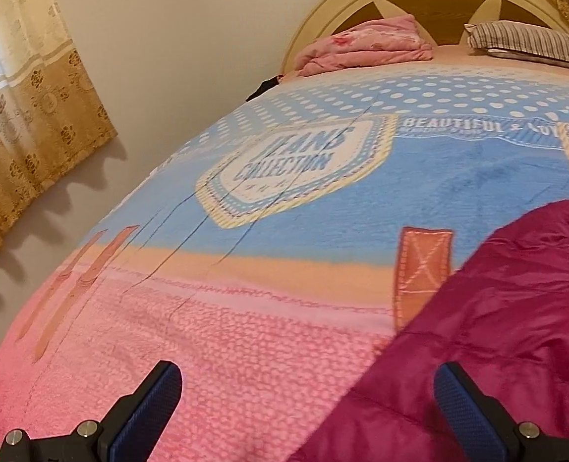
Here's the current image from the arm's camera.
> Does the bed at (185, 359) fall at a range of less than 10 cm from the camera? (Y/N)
N
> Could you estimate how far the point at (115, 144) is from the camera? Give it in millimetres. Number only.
1379
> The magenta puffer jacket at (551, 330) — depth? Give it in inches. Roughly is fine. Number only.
4
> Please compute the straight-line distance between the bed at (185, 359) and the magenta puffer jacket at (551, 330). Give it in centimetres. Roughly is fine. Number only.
26
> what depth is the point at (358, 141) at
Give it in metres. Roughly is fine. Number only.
0.45
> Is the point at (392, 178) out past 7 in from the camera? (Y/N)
Y
